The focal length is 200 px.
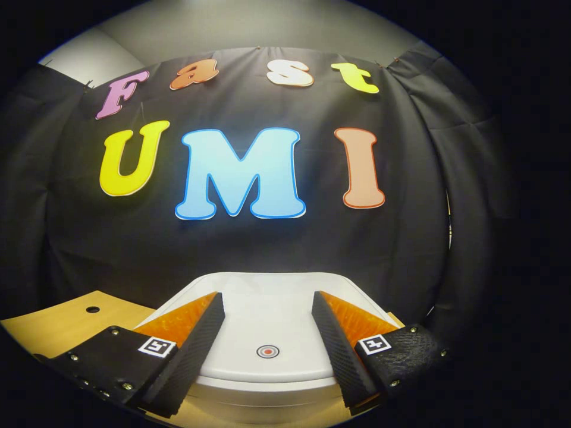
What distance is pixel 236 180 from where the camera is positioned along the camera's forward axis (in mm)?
469

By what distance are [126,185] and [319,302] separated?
626 millimetres

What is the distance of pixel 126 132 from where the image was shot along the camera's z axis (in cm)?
43.6

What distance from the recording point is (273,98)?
1.686 feet

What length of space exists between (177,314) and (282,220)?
0.400 metres

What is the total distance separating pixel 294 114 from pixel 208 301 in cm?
58.6

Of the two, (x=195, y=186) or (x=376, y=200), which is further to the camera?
(x=376, y=200)

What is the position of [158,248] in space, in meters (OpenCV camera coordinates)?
(-0.358, 0.110, 0.444)

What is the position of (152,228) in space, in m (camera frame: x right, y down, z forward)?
(-0.376, 0.046, 0.444)

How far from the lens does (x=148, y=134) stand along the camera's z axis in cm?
45.4

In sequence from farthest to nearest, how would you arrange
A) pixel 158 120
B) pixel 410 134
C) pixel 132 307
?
pixel 410 134, pixel 158 120, pixel 132 307

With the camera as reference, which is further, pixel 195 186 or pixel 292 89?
pixel 292 89

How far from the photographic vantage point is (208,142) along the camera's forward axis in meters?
0.472

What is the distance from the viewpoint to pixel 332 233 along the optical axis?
1.673 ft

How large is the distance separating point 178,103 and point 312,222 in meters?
0.643

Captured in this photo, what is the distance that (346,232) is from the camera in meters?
0.518

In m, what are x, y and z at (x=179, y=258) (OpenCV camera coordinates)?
(-0.288, 0.138, 0.452)

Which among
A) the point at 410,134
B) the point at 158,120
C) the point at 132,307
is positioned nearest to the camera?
the point at 132,307

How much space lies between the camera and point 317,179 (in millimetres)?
507

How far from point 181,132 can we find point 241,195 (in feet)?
1.023

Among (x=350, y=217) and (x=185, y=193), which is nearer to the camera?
(x=185, y=193)

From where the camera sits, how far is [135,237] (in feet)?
1.427

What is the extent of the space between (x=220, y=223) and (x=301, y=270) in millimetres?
258
